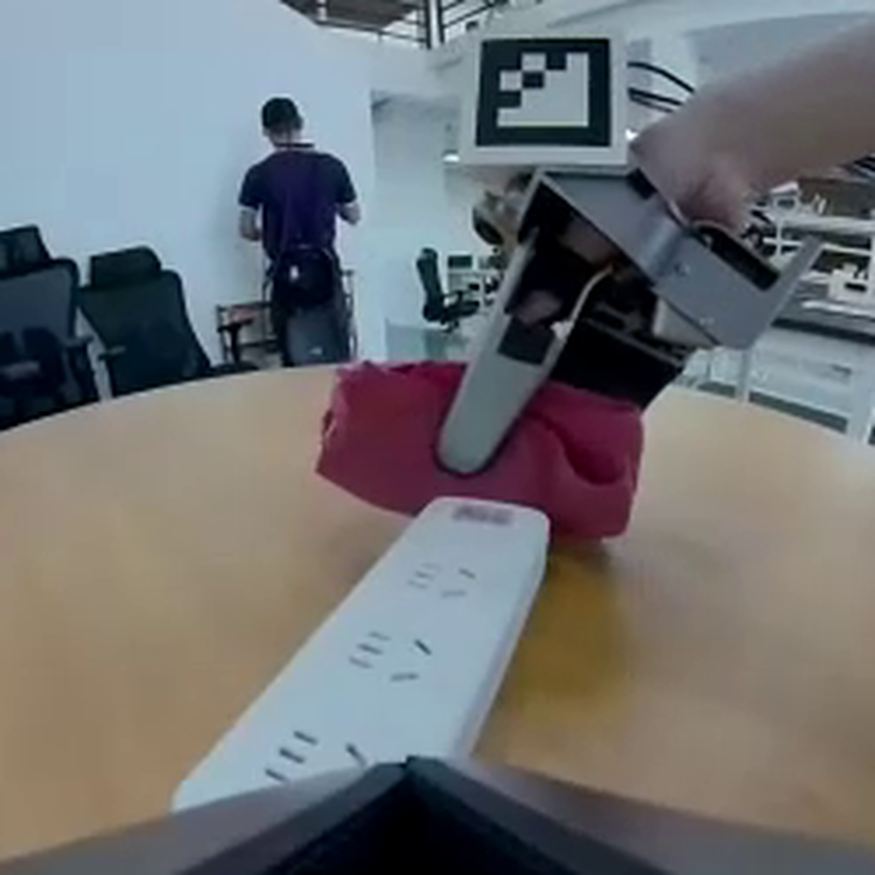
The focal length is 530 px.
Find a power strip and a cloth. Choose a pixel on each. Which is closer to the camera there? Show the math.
Power strip: pixel (400, 670), depth ≈ 14.5 cm
Cloth: pixel (572, 453), depth ≈ 23.2 cm
Depths: 14.5 < 23.2
Answer: power strip
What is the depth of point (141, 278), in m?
2.22
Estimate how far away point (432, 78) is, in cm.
422.3
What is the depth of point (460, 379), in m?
0.24
